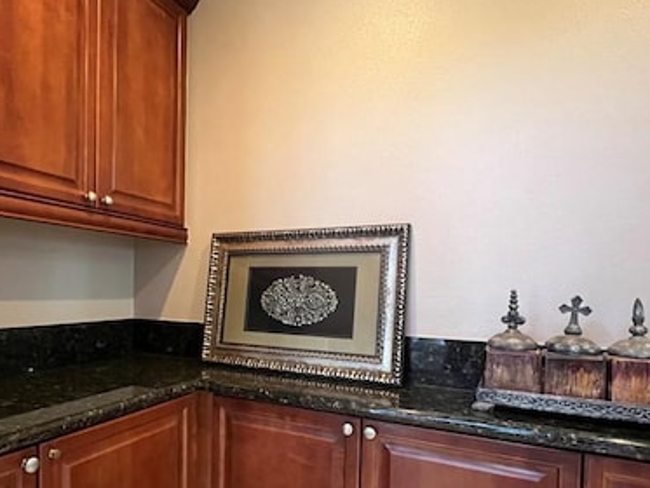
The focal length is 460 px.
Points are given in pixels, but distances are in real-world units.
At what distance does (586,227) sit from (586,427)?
59cm

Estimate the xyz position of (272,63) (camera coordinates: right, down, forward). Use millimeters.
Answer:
(-221, -687, 1858)

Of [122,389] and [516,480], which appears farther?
[122,389]

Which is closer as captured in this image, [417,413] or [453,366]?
[417,413]

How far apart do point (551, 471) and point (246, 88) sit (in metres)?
1.63

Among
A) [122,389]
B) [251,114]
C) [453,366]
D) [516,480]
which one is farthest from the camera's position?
[251,114]

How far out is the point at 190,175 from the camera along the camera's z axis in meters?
1.92

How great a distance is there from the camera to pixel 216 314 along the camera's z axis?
1.75 metres

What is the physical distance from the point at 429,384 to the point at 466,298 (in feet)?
0.97

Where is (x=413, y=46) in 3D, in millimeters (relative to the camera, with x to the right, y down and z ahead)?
(278, -645, 1668)

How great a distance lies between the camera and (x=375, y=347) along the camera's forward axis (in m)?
1.51

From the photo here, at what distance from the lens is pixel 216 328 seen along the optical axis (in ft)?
5.69

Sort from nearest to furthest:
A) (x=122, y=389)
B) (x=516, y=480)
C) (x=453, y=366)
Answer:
(x=516, y=480), (x=122, y=389), (x=453, y=366)

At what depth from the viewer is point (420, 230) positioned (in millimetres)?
1588

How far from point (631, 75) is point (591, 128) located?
0.15 metres

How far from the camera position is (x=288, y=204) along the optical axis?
1.77m

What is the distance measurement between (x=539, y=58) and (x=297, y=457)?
1.38m

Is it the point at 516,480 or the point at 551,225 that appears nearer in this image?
the point at 516,480

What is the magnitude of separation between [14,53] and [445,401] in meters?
1.50

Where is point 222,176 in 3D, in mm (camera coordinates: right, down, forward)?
(-435, -266, 1879)

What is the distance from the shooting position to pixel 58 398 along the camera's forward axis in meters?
1.13

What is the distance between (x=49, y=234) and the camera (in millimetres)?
1602

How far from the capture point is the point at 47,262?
159cm
